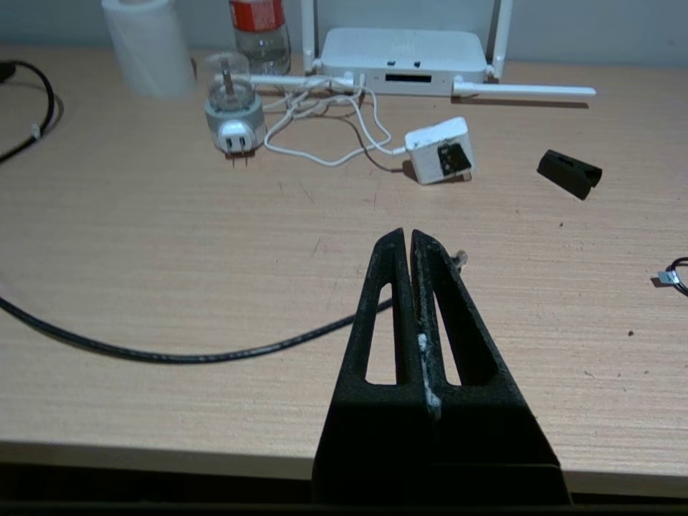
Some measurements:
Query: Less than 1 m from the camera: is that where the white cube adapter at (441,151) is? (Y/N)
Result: Y
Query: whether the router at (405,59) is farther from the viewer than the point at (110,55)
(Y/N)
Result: N
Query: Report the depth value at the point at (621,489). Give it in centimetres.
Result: 27.4 cm
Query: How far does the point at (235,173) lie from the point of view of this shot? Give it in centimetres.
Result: 47.7 cm
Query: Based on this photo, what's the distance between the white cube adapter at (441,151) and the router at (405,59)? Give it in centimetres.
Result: 21.6 cm
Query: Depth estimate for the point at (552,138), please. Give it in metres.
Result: 0.517 m
